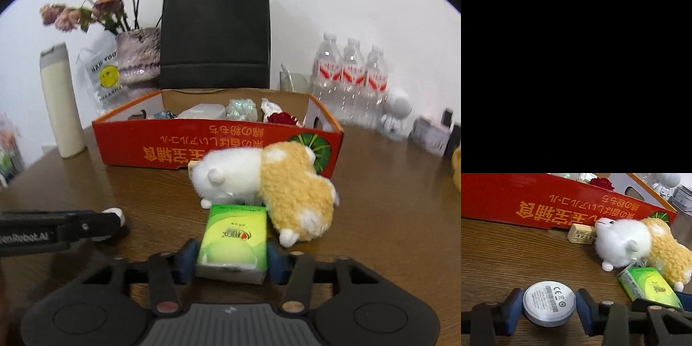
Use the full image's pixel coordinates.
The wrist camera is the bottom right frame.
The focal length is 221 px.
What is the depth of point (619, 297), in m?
0.212
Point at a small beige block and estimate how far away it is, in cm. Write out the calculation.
Pixel: (581, 234)
Opposite edges: (580, 244), (583, 224)
Span in pixels = sqrt((583 - 580)^2 + (244 - 224)^2) = 20 px
True span: about 2.4 cm
Depth = focal length * true span / span in pixels = 221 * 2.4 / 20 = 26.5 cm
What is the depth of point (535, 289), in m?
0.146
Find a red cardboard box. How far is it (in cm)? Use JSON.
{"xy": [522, 198], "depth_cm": 23.3}
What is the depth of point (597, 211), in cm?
26.4
